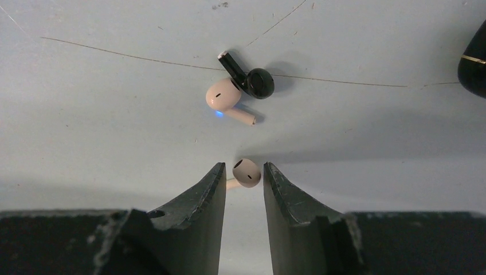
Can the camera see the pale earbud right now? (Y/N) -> Y
